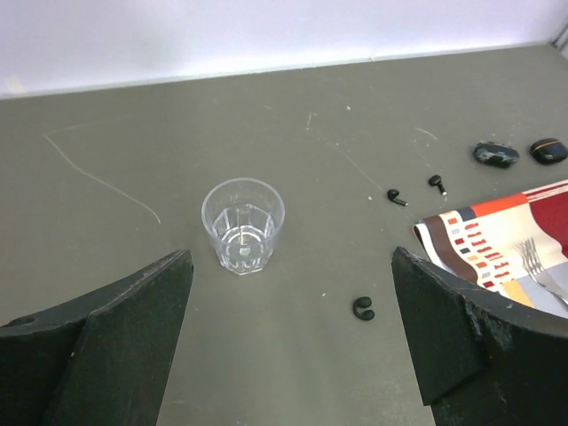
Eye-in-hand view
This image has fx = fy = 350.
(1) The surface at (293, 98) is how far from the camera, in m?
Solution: 0.590 m
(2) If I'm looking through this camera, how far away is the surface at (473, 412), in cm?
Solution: 8.2 cm
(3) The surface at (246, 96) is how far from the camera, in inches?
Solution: 22.9 in
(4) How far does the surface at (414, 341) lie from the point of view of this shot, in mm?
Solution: 123 mm
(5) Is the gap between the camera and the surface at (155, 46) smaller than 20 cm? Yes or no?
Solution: No
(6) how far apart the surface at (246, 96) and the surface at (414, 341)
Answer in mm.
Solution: 532 mm
